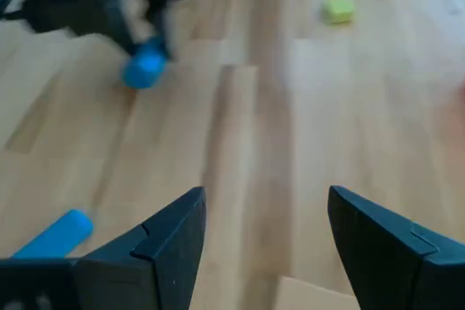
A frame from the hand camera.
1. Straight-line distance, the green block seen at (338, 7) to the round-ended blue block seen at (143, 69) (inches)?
10.0
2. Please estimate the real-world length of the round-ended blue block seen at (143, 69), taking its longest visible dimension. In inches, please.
1.9
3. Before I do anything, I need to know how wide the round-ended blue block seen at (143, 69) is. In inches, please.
1.2
